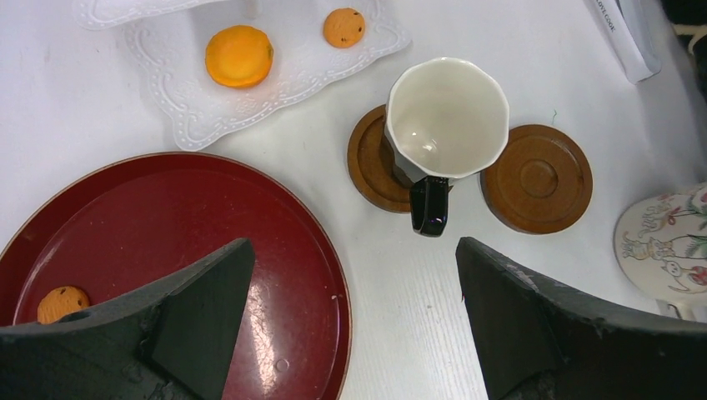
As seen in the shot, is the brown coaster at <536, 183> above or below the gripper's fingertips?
The brown coaster at <536, 183> appears above the gripper's fingertips in the shot.
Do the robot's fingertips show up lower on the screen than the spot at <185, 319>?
No.
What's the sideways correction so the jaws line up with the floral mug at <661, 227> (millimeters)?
256 millimeters right, approximately.
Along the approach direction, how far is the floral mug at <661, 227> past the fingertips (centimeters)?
Roughly 9.1 centimeters ahead of the tips.
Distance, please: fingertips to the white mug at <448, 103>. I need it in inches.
The fingertips are 6.6 inches from the white mug at <448, 103>.
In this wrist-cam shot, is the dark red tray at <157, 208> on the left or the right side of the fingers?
My answer: left.
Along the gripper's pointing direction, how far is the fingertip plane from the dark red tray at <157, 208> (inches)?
I'd say 4.9 inches.
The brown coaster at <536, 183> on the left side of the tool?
no
